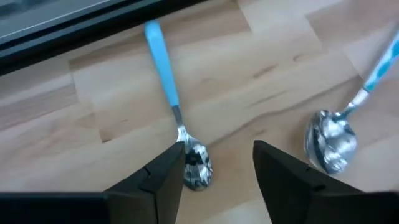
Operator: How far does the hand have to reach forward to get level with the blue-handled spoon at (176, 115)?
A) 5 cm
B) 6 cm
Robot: B) 6 cm
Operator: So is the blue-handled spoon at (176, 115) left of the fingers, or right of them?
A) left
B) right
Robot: A) left
